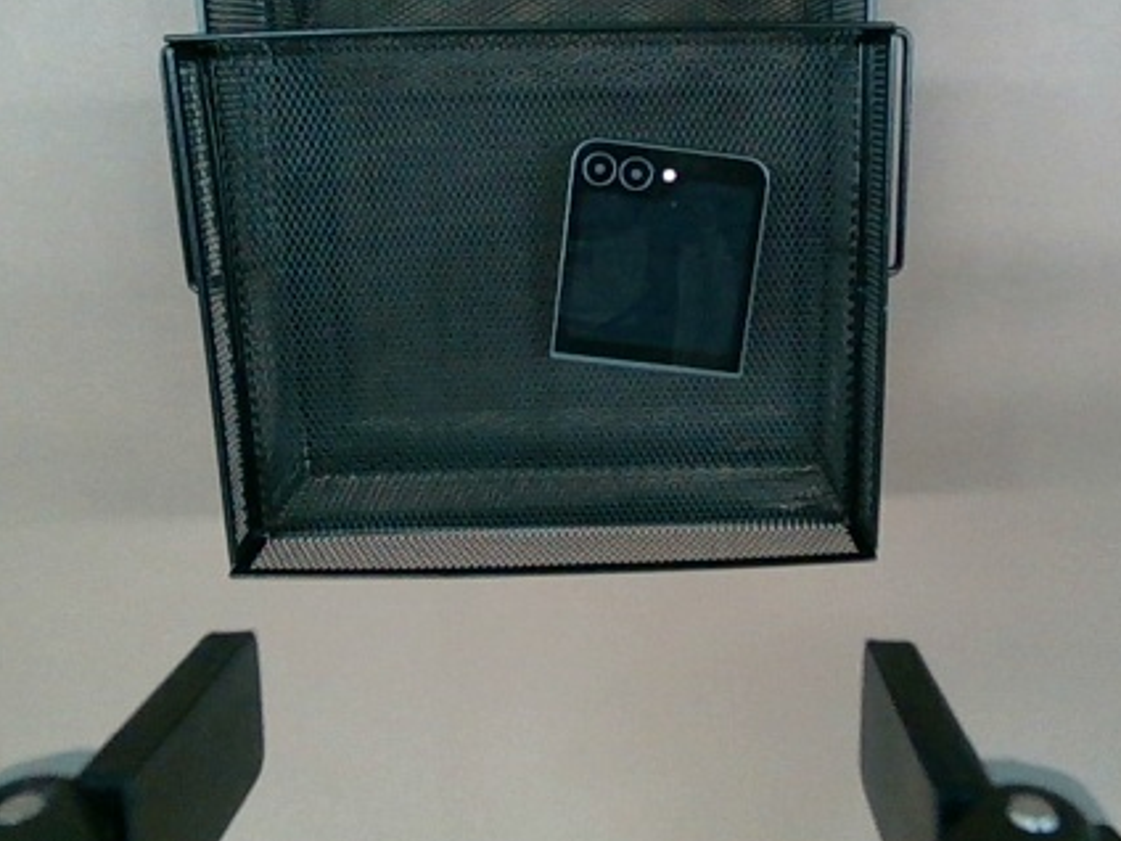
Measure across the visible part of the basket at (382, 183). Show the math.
Actual size: about 25.3 cm
Edges: (202, 303), (884, 294)
Size in pixels = sqrt((884 - 202)^2 + (303 - 294)^2) = 682 px
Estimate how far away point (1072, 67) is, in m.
0.504
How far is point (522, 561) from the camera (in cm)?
39.0
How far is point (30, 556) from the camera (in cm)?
54.4
